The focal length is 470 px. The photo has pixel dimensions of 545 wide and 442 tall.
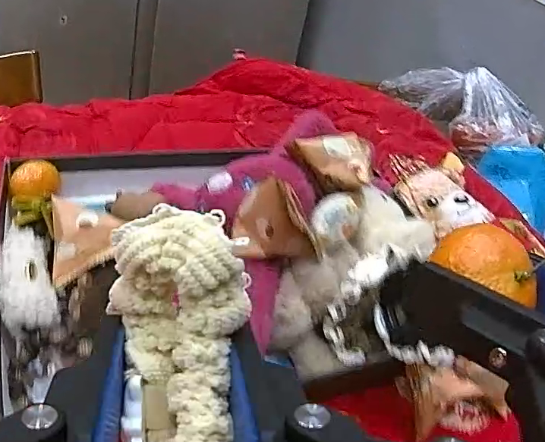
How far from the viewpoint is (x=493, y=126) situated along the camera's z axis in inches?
23.74

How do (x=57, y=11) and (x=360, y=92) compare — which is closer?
(x=360, y=92)

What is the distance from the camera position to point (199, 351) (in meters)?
0.097

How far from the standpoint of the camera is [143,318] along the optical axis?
10.2cm

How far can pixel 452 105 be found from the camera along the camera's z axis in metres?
0.685

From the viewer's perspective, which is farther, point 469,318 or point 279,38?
point 279,38

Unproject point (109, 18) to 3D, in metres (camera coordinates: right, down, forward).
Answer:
(-0.409, -0.536, 1.090)

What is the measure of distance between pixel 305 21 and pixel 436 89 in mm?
828

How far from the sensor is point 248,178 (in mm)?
289

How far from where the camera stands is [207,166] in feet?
1.246

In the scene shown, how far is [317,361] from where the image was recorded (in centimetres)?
25.9

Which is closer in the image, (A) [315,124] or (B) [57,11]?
(A) [315,124]

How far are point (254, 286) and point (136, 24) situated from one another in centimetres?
110.9

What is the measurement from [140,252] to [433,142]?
0.535 metres

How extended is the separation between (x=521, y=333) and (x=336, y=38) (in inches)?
52.08

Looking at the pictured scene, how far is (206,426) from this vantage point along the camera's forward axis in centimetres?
9.2

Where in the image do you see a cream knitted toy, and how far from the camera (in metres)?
(177, 307), 0.101 metres

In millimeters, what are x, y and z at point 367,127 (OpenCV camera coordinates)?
(117, -110, 547)
